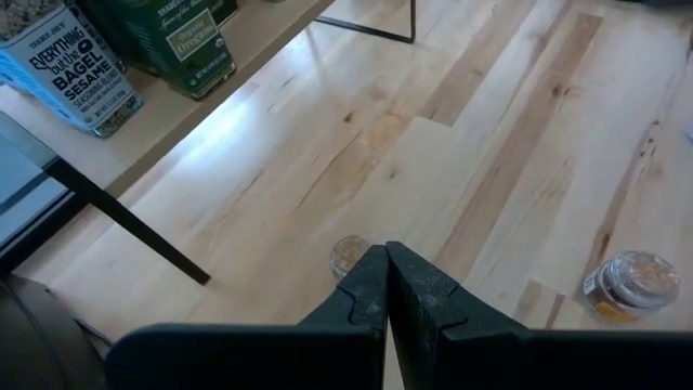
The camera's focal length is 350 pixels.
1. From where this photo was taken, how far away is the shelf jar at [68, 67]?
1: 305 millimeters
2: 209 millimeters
2
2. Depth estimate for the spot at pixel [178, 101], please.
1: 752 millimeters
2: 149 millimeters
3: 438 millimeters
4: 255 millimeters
4
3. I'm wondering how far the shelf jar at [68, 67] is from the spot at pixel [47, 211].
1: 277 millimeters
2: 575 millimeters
1
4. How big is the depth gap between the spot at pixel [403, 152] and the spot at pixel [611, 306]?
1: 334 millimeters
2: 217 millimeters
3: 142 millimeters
3
